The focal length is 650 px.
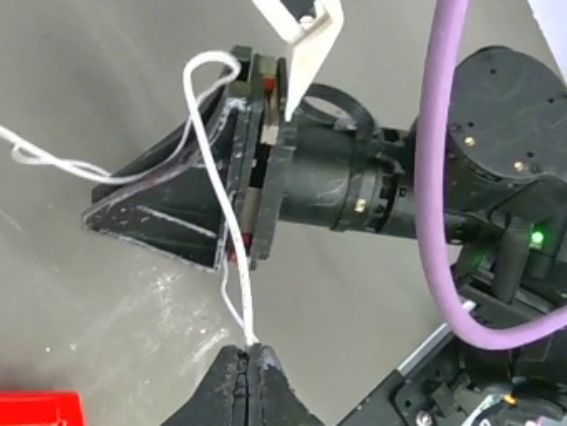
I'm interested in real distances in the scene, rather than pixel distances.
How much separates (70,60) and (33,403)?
23.1cm

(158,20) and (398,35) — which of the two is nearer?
(158,20)

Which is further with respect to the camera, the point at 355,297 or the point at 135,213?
the point at 355,297

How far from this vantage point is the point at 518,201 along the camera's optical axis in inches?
11.61

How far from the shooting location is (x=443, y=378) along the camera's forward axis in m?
0.57

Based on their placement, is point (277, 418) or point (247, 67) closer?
point (277, 418)

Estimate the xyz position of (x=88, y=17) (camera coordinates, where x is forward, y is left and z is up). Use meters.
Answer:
(0.456, 0.136, 0.135)

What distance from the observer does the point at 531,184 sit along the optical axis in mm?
275

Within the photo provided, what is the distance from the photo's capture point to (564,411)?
466 mm

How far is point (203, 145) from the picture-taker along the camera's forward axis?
12.16 inches

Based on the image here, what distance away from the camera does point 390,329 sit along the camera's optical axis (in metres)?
0.56

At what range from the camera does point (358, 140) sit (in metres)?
0.33

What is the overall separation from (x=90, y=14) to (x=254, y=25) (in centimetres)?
12.8

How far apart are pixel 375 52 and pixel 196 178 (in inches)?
12.01

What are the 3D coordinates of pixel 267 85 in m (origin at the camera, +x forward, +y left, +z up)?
(0.318, 0.008, 0.061)

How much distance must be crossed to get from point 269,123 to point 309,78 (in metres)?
0.03

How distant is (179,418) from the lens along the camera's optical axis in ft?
0.32
